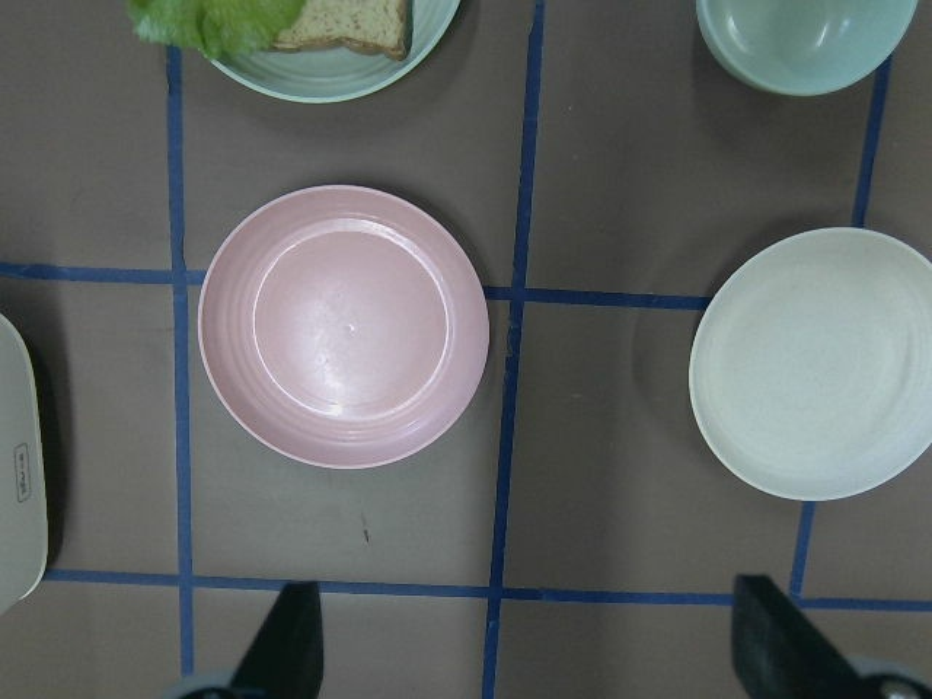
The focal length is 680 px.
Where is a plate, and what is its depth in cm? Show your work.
Location: (810, 363)
Endpoints: (810, 232), (810, 500)
Size in the image = 500 - 232 = 268 px
Physical size ≈ 19.9 cm
Distance = focal length · physical size / size in the image = 680 · 19.9 / 268 = 50.5 cm
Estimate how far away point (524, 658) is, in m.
0.552
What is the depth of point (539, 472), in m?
0.521
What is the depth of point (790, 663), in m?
0.120
